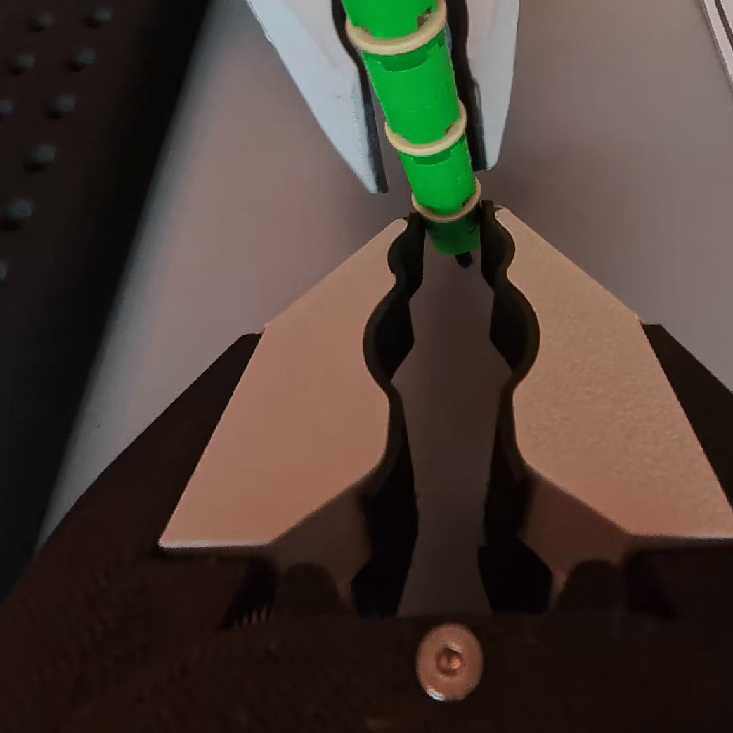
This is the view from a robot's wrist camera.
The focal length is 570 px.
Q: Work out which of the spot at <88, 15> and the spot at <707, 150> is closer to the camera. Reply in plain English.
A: The nearer to the camera, of the spot at <88, 15> and the spot at <707, 150>, is the spot at <707, 150>.
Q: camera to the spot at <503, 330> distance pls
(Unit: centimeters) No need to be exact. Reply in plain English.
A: The z-distance from the camera to the spot at <503, 330> is 11 centimetres.
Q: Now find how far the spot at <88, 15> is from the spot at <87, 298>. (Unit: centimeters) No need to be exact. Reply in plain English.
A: The actual distance between the spot at <87, 298> and the spot at <88, 15> is close to 12 centimetres.
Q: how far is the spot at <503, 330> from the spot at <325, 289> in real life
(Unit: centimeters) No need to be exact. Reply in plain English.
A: The distance from the spot at <325, 289> to the spot at <503, 330> is 3 centimetres.
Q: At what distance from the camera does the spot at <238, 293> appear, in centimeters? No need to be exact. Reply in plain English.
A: Measured from the camera, the spot at <238, 293> is 19 centimetres away.
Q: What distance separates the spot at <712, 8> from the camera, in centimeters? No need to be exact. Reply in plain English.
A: Judging by eye, the spot at <712, 8> is 17 centimetres from the camera.
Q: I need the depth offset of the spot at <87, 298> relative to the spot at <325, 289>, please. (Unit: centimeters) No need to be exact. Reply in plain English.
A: The range offset of the spot at <87, 298> beyond the spot at <325, 289> is 8 centimetres.
